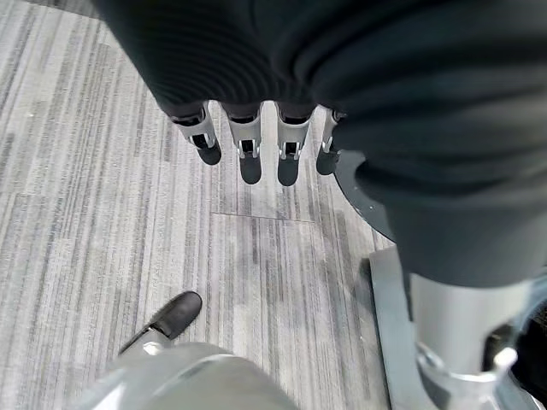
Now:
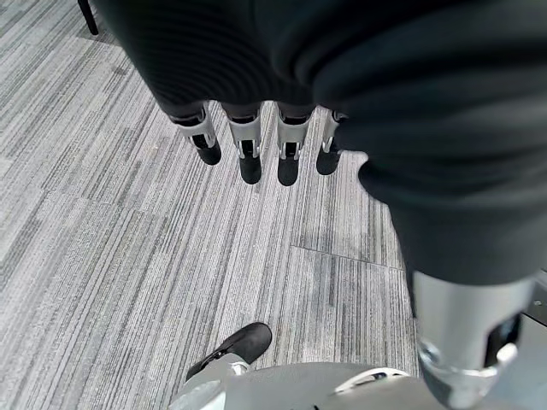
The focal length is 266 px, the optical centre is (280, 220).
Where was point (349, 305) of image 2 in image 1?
[271, 260]
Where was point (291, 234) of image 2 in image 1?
[209, 201]
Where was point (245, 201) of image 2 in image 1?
[155, 171]
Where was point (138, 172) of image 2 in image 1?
[12, 148]
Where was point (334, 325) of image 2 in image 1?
[259, 279]
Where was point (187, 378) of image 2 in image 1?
[118, 357]
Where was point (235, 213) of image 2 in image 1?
[145, 186]
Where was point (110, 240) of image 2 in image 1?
out of view
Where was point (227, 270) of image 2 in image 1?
[146, 246]
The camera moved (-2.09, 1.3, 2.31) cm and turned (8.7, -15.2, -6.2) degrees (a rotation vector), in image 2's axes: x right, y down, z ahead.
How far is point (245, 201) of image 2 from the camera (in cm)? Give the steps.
In image 1: (155, 171)
Lens distortion: small
Corrected for the turn = (155, 171) rotated by (-8.7, 15.2, 6.2) degrees = (238, 206)
Disparity in x = 238 - 245 = -7 px, too small to triangulate
Depth by eye ≈ 66.4 cm
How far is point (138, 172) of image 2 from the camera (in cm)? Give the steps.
In image 1: (12, 148)
Lens distortion: small
Corrected for the turn = (12, 148) rotated by (-8.7, 15.2, 6.2) degrees = (137, 180)
Disparity in y = 180 - 172 = 8 px, too small to triangulate
Depth by eye ≈ 64.6 cm
